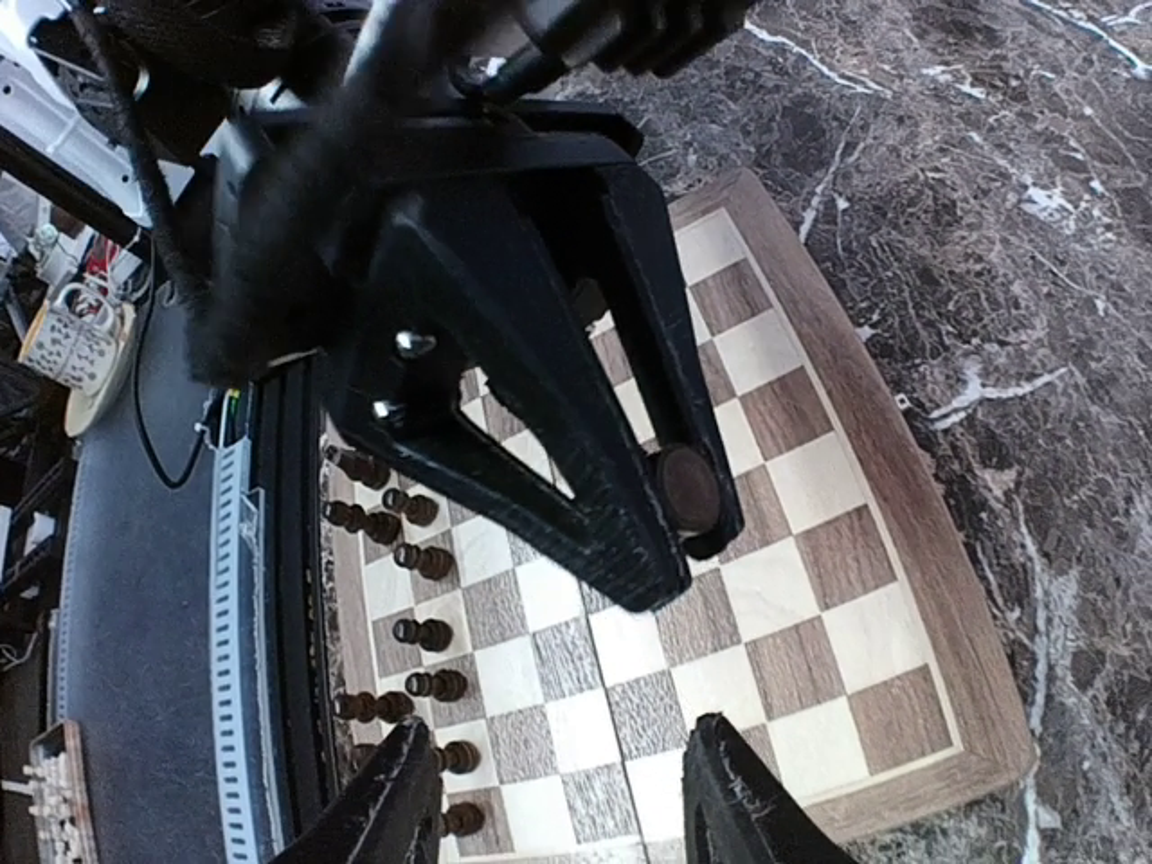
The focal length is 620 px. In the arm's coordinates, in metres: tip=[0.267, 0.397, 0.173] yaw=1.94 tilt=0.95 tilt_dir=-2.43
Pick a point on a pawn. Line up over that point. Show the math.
Pawn: at (429, 634)
Where the gripper would land: (734, 711)
Offset right in the picture ≈ -0.127 m
Offset up in the picture ≈ 0.036 m
Picture right, in the arm's axes = (cos(yaw), sin(yaw)) = (cos(1.94), sin(1.94)) = (-0.361, 0.933)
Picture up, in the arm's axes = (-sin(yaw), cos(yaw)) = (-0.933, -0.361)
Move = offset right · picture right + offset up · picture up = -0.127 · (-0.361, 0.933) + 0.036 · (-0.933, -0.361) = (0.012, -0.131) m
New position = tip + move = (0.267, 0.397) + (0.012, -0.131) = (0.279, 0.266) m
Distance to move = √(0.012² + (-0.131)²) = 0.132 m
Lined up to begin with (within 0.02 m)? 0.132 ≥ 0.02, so no
